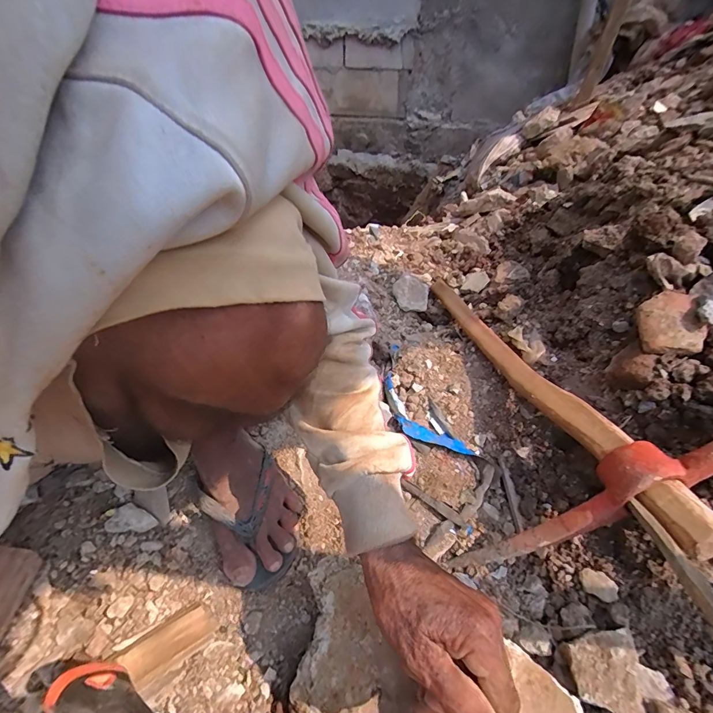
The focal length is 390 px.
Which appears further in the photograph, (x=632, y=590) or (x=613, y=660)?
(x=632, y=590)

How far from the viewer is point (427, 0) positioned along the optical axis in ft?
5.153

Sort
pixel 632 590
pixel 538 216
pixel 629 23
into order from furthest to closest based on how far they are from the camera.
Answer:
pixel 629 23 > pixel 538 216 > pixel 632 590

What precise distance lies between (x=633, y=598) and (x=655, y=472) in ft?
0.496

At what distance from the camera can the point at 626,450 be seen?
1.377 feet

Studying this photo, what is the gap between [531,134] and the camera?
1417mm

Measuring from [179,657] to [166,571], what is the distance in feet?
0.292

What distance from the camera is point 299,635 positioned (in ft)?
1.410

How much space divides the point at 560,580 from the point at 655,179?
0.702 meters

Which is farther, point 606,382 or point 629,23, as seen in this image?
point 629,23

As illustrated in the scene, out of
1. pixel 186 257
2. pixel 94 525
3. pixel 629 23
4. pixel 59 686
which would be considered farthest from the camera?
pixel 629 23

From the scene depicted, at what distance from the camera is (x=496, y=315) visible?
0.755 meters

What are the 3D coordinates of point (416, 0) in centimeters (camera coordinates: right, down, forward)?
(24.3, -143.1, 156.6)

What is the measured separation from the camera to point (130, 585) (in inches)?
17.48

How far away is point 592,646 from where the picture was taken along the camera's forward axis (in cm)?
38.7

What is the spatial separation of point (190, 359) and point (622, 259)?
700mm

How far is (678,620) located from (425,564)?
31.5 centimetres

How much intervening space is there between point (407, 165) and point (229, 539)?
2.157 meters

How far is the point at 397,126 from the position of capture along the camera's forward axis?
2.001 metres

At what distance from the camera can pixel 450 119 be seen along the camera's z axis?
1971 millimetres

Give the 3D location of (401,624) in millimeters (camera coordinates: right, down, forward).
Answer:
(31, 183, 266)

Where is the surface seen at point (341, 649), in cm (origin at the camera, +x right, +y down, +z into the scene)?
(-1.4, 27.9, 37.0)

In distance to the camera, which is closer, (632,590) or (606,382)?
(632,590)
